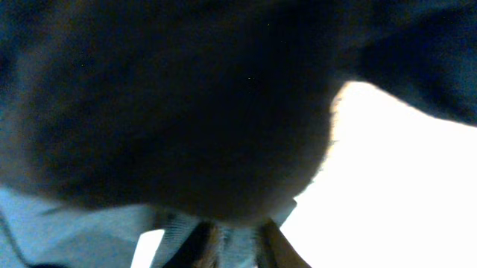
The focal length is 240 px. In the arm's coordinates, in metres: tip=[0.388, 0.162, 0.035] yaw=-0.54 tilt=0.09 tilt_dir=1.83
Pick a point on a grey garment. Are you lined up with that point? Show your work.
Grey garment: at (80, 239)
Spot straight below the gripper: (239, 184)
Error right in the image ≈ -0.085 m
Error up in the image ≈ -0.035 m
Image right, in the arm's axes = (cos(yaw), sin(yaw)) = (cos(-0.54), sin(-0.54)) = (0.858, -0.514)
Image up, in the arm's axes = (-sin(yaw), cos(yaw)) = (0.514, 0.858)
Move = error right · image right + error up · image up = -0.085 · (0.858, -0.514) + (-0.035) · (0.514, 0.858) = (-0.091, 0.014) m
New position = tip + move = (0.388, 0.162) + (-0.091, 0.014) = (0.297, 0.176) m
Length of the move = √((-0.091)² + 0.014²) = 0.092 m
Lined up (within 0.02 m)? 0.092 ≥ 0.02, so no
